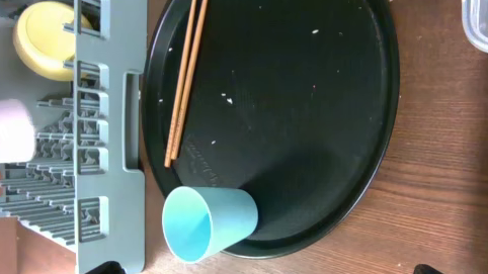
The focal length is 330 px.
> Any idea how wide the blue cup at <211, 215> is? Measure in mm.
65
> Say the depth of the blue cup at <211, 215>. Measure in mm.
304
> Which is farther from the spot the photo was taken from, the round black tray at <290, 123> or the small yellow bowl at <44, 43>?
small yellow bowl
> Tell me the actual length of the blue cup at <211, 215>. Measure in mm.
99
